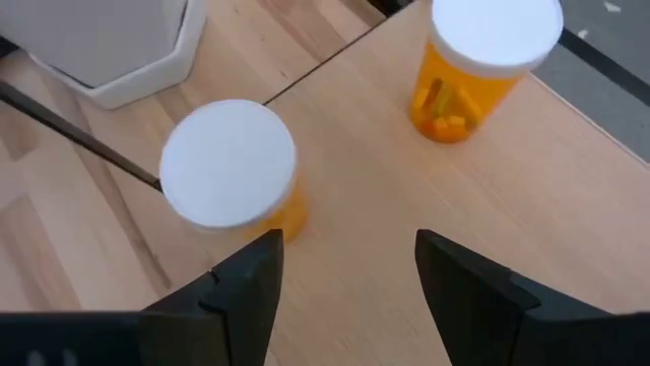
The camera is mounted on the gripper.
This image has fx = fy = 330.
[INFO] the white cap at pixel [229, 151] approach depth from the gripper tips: 1.0 cm
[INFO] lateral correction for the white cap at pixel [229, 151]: left
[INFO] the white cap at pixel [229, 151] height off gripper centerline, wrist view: up: 2.8 cm
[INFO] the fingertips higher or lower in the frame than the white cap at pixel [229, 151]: lower
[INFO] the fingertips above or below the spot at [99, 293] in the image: above
